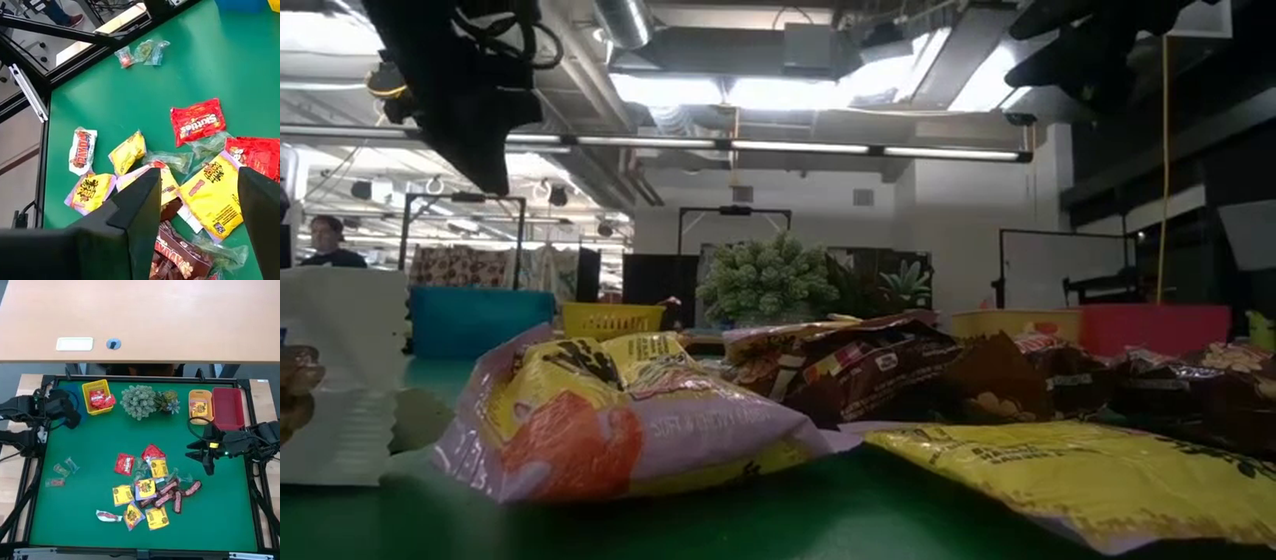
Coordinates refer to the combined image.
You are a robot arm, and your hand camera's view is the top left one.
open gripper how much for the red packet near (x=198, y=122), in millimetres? 81 millimetres.
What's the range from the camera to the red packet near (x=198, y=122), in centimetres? 39 centimetres.
